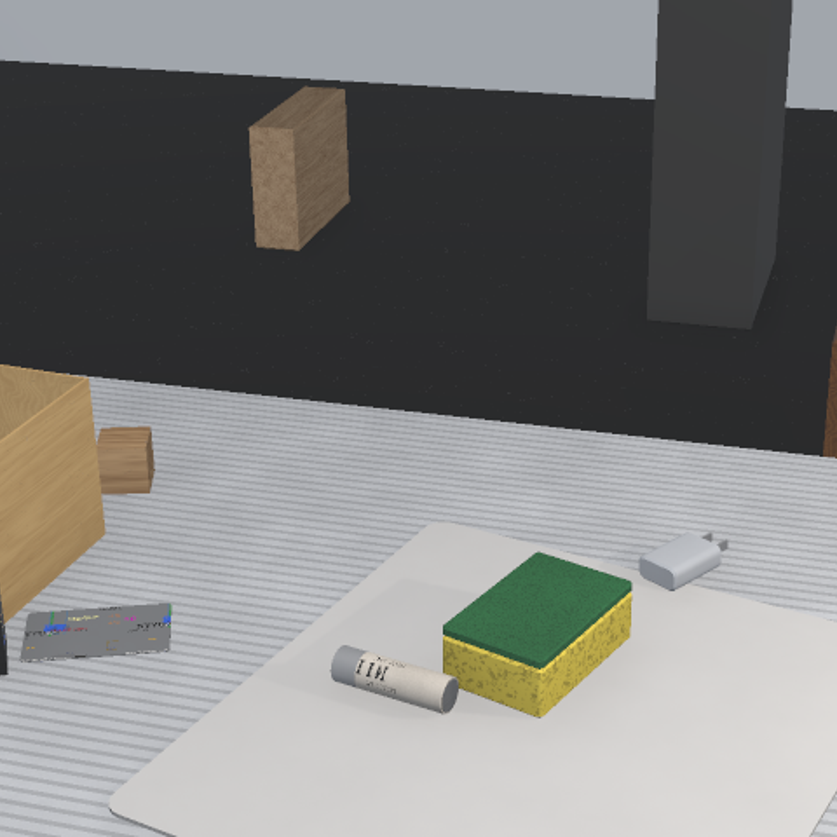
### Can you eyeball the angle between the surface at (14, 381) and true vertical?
approx. 0°

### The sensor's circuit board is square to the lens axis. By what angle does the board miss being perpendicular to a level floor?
approx. 25°

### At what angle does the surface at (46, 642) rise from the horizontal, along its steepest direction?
approx. 0°

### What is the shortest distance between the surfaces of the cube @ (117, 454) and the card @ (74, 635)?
approx. 0.15 meters

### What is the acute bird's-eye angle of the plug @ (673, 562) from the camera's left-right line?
approx. 42°

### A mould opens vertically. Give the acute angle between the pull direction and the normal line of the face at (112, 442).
approx. 2°

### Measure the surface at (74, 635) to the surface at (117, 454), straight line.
approx. 0.18 meters

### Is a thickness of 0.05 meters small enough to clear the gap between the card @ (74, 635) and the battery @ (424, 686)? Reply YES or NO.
YES

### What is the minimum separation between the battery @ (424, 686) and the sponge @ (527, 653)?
approx. 0.01 meters

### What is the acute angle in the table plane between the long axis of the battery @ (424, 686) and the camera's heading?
approx. 60°

